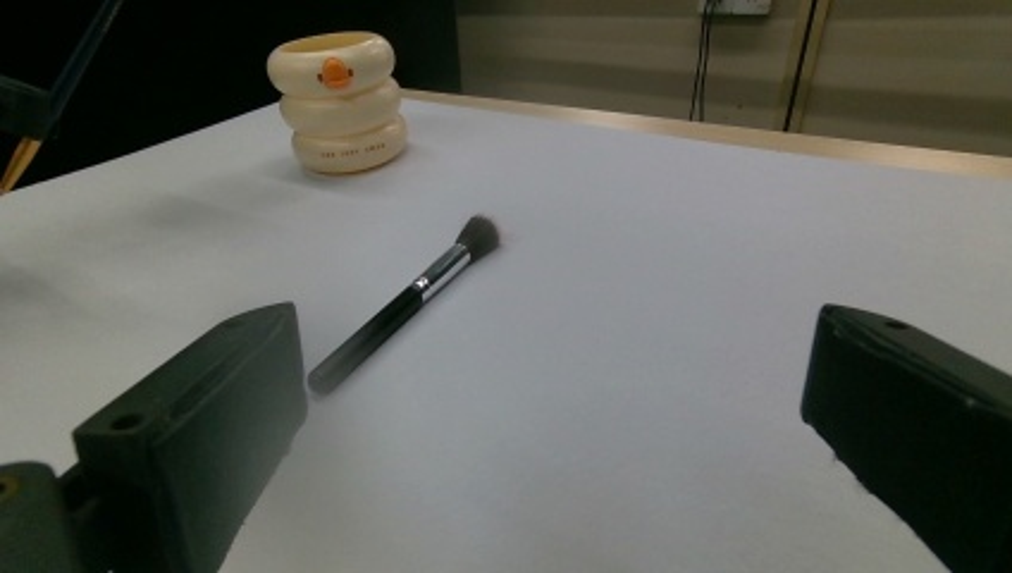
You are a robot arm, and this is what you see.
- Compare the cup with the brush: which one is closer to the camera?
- the brush
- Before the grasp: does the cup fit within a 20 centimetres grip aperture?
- yes
